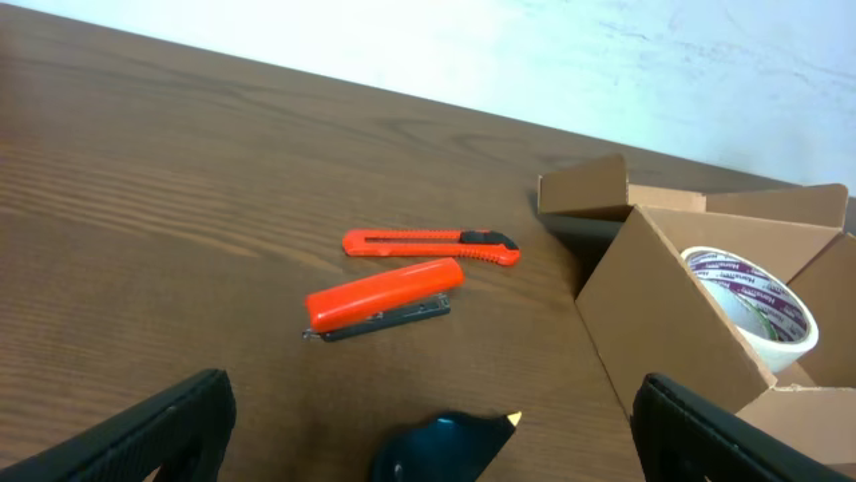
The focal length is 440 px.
- Is the red cutter at [483, 245] left or right of the gripper, and by how much? Give it in mm.
- 43 millimeters to the right
- How far ahead of the fingertips, along the gripper's axis, is the red cutter at [483, 245]? Give it in mm.
- 252 millimeters
- You're trying to reach the red stapler at [364, 307]. Move left or right?
- left
- Could you tell me how far to the left or right the white roll is from the fingers? Give it in mm.
- 233 millimeters to the right
- how far till the fingertips are even with the red stapler at [364, 307]
Give it in mm.
- 149 millimeters
